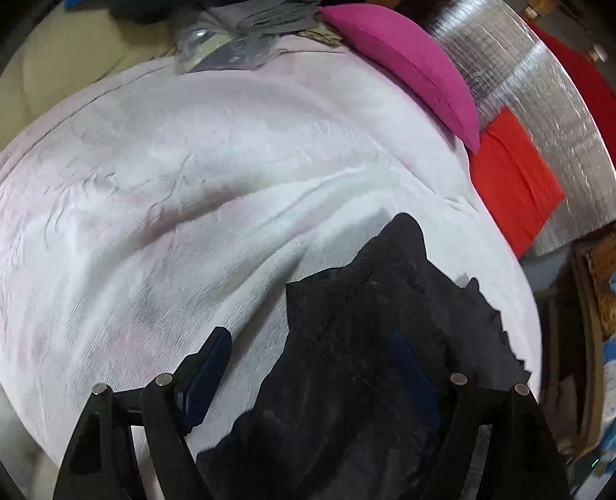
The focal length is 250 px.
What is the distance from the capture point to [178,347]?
0.446 feet

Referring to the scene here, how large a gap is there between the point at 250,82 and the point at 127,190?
0.28 meters

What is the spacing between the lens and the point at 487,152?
539 mm

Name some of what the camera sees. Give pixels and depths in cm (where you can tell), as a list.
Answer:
- white textured bedspread [192,191]: 18.6 cm
- magenta cushion [410,60]

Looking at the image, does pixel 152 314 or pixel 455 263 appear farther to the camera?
pixel 455 263

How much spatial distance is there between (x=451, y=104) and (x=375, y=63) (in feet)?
0.58

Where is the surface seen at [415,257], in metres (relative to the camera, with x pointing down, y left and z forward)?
(0.006, -0.103, 0.219)

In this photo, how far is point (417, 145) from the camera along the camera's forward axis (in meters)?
0.39

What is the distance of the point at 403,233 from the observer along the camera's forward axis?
0.757ft

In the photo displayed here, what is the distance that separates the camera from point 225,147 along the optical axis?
0.740 ft

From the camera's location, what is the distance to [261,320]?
0.17 meters

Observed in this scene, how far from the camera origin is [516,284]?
45.6 centimetres

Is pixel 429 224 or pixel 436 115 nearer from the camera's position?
pixel 429 224

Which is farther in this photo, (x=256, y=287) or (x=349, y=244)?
(x=349, y=244)

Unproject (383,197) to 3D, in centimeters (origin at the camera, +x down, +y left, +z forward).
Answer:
(-6.8, -9.5, 29.5)

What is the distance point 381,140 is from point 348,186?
198 mm

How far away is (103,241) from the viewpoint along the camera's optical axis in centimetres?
13.9

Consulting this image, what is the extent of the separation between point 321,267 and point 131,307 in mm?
158
